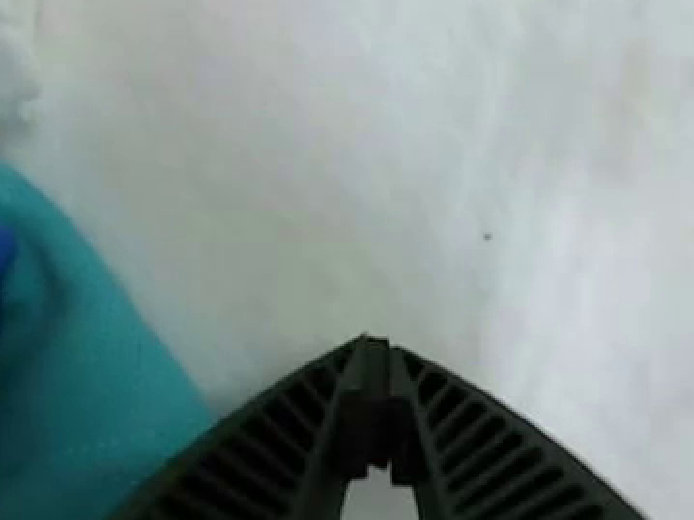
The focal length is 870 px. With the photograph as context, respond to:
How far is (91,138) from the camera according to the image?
0.150 meters

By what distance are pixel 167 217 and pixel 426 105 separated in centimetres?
4.7

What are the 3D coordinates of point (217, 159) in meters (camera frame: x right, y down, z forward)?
(-0.021, -0.016, 0.144)

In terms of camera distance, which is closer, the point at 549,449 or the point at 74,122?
the point at 549,449

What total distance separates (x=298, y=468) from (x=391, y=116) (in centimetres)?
5.6

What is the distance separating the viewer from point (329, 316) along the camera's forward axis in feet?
0.458

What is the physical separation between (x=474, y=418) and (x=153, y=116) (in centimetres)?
7.3

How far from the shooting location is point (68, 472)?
0.138m

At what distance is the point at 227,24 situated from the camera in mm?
141

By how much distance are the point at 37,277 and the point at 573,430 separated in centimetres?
8.8

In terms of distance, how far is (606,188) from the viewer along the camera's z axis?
12.5cm

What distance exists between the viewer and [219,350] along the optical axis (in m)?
0.146

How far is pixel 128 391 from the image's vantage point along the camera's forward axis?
0.457 feet

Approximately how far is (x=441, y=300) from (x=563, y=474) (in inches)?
1.63

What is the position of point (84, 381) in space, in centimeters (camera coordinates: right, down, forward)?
(-4.0, 1.9, 14.0)

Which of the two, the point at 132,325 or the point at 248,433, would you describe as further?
the point at 132,325

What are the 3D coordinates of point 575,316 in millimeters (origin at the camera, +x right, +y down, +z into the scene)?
(34, 8, 128)

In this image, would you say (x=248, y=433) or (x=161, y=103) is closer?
(x=248, y=433)

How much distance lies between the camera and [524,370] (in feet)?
0.429

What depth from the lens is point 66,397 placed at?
0.140 m

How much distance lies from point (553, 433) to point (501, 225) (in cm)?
3.2
